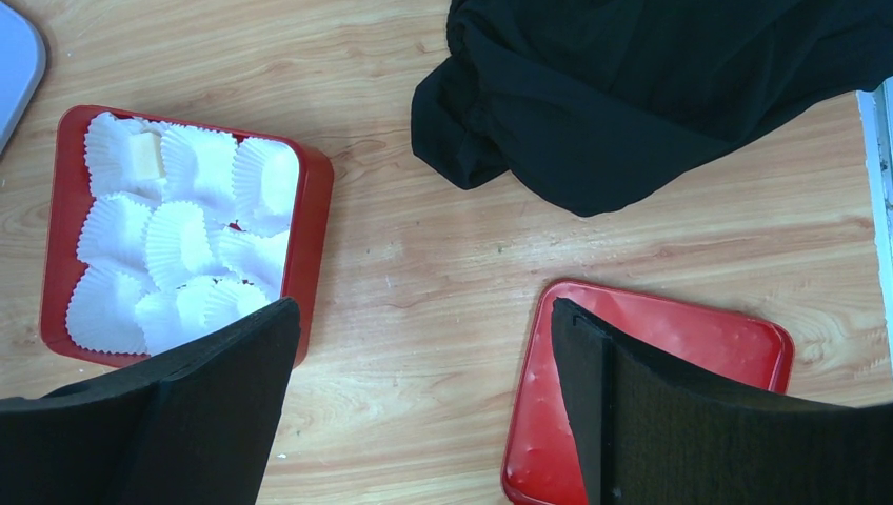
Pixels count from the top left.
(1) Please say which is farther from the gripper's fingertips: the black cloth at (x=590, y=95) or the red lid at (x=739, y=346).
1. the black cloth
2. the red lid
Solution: 2
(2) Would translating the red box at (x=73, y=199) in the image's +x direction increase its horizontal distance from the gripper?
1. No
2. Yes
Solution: 1
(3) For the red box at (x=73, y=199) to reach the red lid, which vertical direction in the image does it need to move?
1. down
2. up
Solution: 1
